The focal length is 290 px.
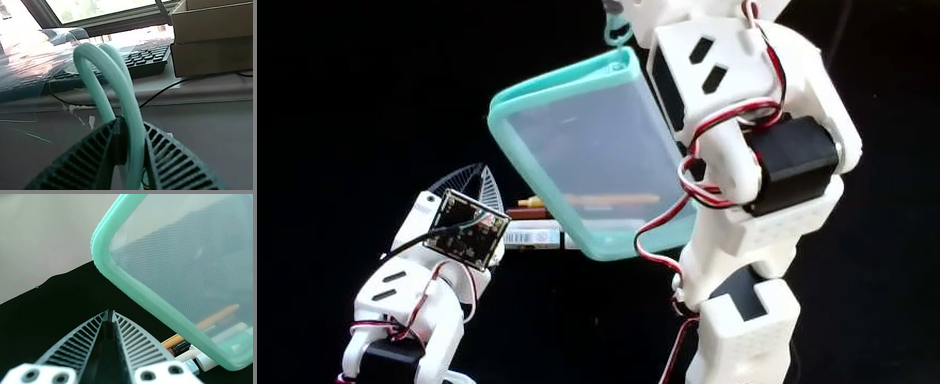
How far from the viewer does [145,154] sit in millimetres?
120

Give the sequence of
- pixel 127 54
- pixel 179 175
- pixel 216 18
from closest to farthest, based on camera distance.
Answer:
pixel 179 175 < pixel 216 18 < pixel 127 54

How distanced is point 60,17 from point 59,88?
0.446 metres

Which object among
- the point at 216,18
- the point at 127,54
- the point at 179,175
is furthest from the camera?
the point at 127,54

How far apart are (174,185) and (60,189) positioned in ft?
0.114

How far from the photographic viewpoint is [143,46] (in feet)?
1.751

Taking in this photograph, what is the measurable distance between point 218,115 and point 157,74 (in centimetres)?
10.7

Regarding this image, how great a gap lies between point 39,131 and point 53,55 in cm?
15.1

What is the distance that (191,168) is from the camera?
10.0 centimetres

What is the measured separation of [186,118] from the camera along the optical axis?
0.422 metres

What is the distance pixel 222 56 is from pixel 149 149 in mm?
293

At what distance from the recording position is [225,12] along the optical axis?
1.131ft

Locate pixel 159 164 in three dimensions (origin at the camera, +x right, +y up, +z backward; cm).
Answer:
(1.2, -2.4, -10.3)

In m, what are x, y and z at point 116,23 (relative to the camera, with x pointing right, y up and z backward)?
(-0.028, 0.196, -0.795)

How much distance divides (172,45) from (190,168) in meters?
0.294

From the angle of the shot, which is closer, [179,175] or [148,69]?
[179,175]

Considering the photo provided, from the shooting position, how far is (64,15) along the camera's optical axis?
854 mm

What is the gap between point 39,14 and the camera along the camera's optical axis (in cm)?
81.1

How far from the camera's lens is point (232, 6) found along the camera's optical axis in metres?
0.340

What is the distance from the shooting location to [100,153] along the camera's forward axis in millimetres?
114

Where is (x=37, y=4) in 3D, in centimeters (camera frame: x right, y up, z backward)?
(-23.7, 24.2, -78.8)

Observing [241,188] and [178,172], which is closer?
[178,172]
